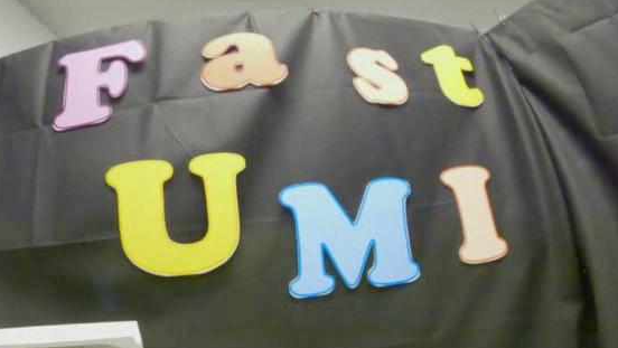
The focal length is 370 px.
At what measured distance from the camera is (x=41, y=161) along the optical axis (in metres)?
0.833

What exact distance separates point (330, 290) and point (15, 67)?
4.497 ft

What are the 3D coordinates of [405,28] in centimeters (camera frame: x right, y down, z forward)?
(40.8, -65.1, 126.1)

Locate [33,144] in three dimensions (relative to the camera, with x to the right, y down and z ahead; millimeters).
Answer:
(-803, -151, 845)

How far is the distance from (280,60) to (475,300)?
1005 mm

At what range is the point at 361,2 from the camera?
2.621 meters

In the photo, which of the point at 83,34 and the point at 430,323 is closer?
the point at 430,323

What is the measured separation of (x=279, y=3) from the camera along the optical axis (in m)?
2.613

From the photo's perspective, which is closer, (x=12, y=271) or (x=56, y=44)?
(x=12, y=271)

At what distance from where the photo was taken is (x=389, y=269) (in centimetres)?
92.4

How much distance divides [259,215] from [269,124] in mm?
294

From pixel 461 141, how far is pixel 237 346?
3.227 feet

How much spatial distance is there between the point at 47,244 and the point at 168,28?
3.017 ft

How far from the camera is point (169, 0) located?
7.888 ft

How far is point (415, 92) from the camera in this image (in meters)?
1.144

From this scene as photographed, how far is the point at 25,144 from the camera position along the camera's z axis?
83.9 cm

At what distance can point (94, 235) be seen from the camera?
79.3cm

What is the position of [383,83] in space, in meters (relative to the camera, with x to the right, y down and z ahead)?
(0.253, -0.338, 1.123)

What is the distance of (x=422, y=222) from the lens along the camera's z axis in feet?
3.221

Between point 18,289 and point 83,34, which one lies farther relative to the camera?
point 83,34

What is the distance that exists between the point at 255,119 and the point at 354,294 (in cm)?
59.9
